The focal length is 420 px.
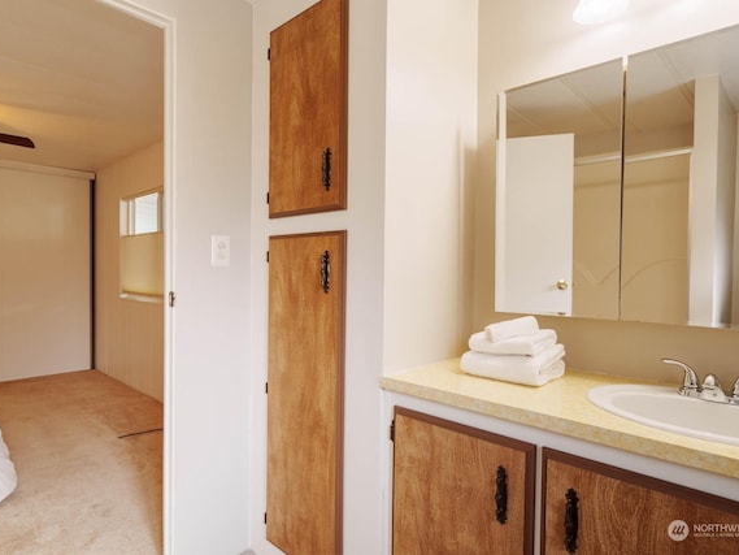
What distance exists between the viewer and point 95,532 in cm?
204

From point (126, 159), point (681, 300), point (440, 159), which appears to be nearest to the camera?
point (681, 300)

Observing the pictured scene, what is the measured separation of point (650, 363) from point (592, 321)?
0.69 feet

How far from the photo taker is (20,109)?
10.3 feet

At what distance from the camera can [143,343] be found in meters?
4.24

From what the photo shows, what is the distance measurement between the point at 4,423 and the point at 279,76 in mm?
3713

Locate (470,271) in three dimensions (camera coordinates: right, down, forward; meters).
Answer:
(0.43, -0.03, 1.83)

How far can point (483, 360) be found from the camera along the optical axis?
55.7 inches

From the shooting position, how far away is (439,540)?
4.18ft

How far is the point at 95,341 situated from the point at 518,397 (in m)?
5.67

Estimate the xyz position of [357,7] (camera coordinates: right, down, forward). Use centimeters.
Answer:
(-4, -94, 147)

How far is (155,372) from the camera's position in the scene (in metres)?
4.06

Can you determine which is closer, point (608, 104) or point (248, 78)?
point (608, 104)

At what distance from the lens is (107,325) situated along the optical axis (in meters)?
5.00

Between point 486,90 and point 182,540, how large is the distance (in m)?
2.22

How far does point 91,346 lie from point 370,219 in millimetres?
5359

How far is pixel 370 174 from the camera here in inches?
56.6

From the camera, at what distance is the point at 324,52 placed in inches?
62.3

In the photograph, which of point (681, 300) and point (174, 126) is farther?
point (174, 126)

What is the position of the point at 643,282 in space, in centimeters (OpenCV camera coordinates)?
(89, 2, 141)

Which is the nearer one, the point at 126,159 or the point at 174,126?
the point at 174,126

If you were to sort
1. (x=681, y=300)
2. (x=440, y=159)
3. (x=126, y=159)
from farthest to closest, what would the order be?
(x=126, y=159) → (x=440, y=159) → (x=681, y=300)

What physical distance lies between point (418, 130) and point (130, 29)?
5.55 feet
